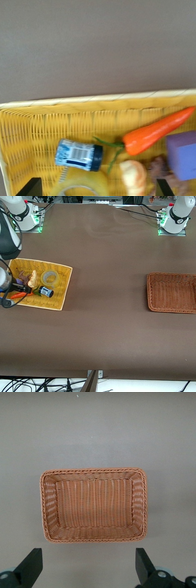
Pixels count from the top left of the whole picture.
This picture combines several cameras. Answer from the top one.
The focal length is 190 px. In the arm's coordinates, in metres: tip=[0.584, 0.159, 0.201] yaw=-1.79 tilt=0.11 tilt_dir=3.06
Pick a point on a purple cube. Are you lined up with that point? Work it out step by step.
Purple cube: pixel (191, 154)
Spot straight below the gripper: (105, 121)
Offset right in the picture: about 0.142 m
Offset up in the picture: about -0.044 m
Picture right, in the arm's axes = (cos(yaw), sin(yaw)) = (cos(-1.79), sin(-1.79)) = (-0.217, -0.976)
Picture up, in the arm's axes = (-sin(yaw), cos(yaw)) = (0.976, -0.217)
Move = offset right * picture right + offset up * picture up = 0.142 * (-0.217, -0.976) + (-0.044) * (0.976, -0.217) = (-0.074, -0.129) m
Target = tip + move = (0.584, 0.159) + (-0.074, -0.129) = (0.510, 0.030) m
Length of the move = sqrt((-0.074)^2 + (-0.129)^2) = 0.149 m
Lined up (within 0.02 m)? 0.149 >= 0.02, so no
